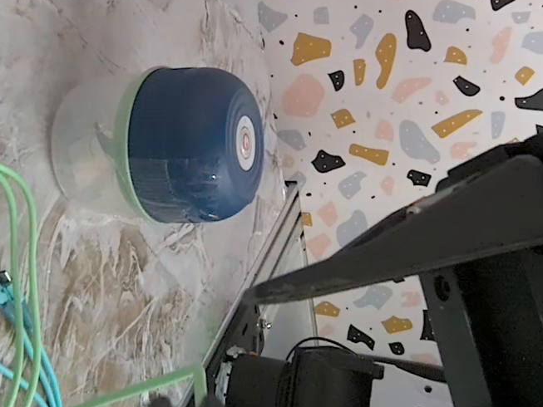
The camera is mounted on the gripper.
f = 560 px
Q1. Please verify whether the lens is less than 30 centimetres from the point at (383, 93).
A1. Nope

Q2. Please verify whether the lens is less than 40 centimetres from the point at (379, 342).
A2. Nope

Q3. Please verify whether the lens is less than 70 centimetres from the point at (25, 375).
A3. Yep

